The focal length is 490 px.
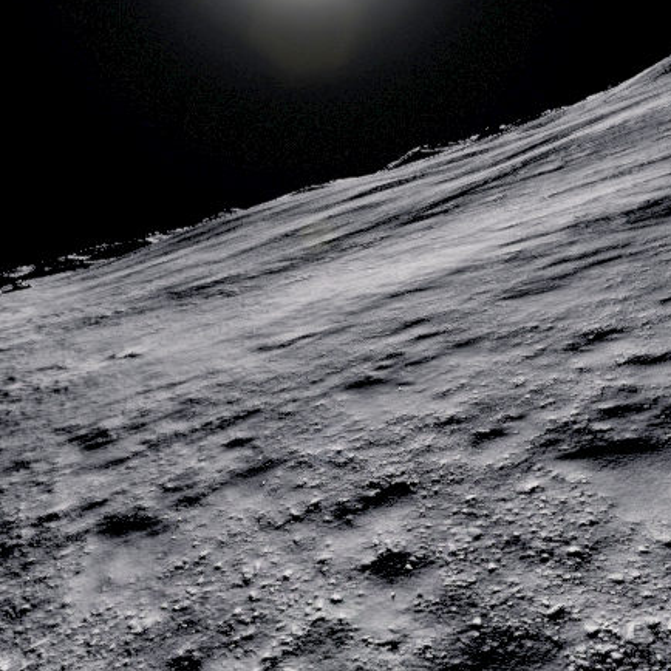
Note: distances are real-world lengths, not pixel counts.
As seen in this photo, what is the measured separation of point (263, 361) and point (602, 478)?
8.37 meters

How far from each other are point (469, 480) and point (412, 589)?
142 cm

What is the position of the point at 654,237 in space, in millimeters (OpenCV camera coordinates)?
(6867, -2121, 10826)

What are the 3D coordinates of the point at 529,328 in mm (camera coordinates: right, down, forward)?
(3227, -119, 8355)

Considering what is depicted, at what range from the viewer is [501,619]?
11.7 ft

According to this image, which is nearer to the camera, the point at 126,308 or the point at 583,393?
the point at 583,393

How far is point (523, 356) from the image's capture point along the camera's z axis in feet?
24.3

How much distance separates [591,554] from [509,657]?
106 centimetres

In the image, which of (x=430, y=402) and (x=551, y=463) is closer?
(x=551, y=463)

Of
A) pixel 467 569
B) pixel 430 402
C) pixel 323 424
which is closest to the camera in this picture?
pixel 467 569

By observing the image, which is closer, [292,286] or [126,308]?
[292,286]

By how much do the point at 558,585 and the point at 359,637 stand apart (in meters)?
1.52

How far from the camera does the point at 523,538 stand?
4171mm

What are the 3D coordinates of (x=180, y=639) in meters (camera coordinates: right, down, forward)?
(-1.37, 2.67, 4.38)

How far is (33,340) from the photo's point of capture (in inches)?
1080

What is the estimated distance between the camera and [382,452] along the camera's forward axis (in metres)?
6.17

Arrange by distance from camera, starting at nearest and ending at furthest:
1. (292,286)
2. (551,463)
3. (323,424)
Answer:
1. (551,463)
2. (323,424)
3. (292,286)

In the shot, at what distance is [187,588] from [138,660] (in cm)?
77

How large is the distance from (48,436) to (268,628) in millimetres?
9908

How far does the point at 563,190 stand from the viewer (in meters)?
20.1

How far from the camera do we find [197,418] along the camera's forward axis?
9572mm

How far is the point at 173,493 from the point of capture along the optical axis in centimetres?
698

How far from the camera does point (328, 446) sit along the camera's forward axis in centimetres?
679
